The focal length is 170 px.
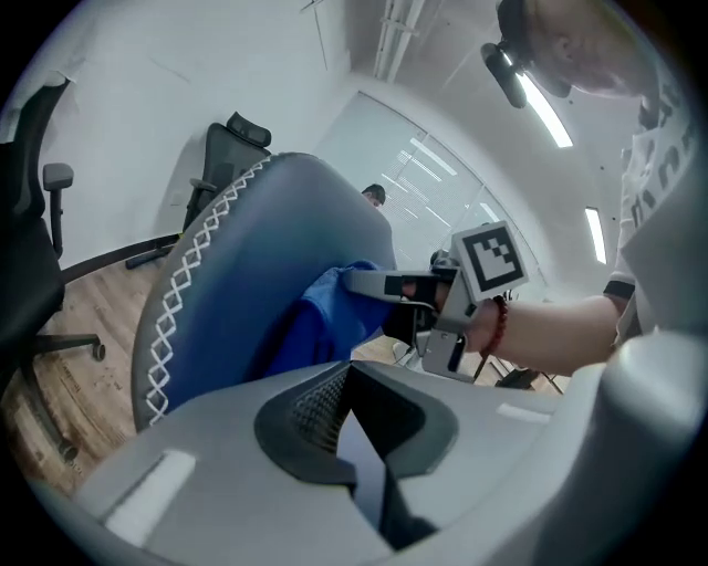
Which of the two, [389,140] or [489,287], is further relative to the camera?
[389,140]

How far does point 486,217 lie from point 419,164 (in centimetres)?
134.2

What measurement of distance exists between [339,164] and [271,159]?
7.523 ft

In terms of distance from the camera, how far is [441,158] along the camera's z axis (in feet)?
6.09

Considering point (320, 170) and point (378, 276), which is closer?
point (320, 170)

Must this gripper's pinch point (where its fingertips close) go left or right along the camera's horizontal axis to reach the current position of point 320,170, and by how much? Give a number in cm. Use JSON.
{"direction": "left", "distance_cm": 3.8}

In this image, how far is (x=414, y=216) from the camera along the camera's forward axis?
2154 mm

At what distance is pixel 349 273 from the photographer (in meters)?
0.19

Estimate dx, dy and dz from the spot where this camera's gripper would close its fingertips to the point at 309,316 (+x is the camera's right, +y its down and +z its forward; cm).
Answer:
(-4.9, -1.7, 4.3)

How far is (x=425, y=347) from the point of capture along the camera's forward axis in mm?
157

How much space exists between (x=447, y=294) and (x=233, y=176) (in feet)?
4.25

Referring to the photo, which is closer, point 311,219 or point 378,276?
point 311,219

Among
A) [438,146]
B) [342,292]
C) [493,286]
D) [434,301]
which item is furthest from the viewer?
[438,146]

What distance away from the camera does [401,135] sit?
1768mm

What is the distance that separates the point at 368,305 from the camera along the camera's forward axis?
7.61 inches

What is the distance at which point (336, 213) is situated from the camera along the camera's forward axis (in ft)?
0.55

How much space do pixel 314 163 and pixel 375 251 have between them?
164 millimetres

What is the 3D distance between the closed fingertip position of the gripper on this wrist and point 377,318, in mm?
87

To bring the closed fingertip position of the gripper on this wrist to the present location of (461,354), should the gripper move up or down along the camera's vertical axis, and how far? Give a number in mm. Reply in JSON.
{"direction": "down", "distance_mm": 26}

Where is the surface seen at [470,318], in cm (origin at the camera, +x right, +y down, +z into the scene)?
(10.2, 3.5, 12.5)

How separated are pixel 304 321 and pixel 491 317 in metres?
0.18

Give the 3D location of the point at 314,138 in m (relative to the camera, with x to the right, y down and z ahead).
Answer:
(-0.486, -1.820, 1.761)

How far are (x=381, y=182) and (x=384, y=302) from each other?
7.404ft

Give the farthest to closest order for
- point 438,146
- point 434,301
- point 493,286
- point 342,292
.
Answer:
1. point 438,146
2. point 342,292
3. point 434,301
4. point 493,286

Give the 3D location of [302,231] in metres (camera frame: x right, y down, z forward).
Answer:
(-0.043, -0.041, 0.139)

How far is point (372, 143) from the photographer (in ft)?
5.96

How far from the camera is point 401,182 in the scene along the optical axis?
200.0 centimetres
